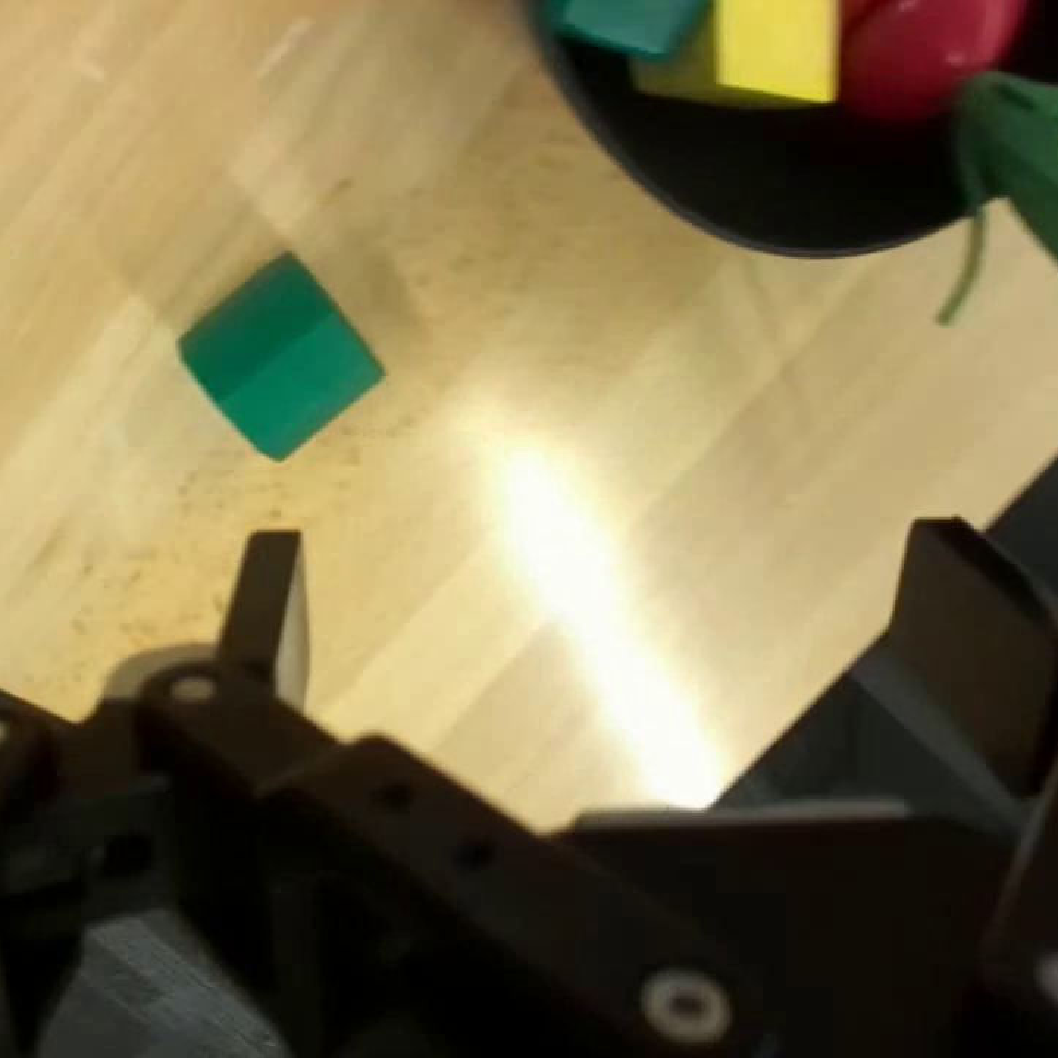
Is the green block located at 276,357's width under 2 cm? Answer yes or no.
no

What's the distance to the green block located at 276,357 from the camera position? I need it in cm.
It's 27.5 cm away.

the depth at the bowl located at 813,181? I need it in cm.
Somewhere near 27.1 cm.

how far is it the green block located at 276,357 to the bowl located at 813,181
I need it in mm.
Roughly 142 mm in a straight line.

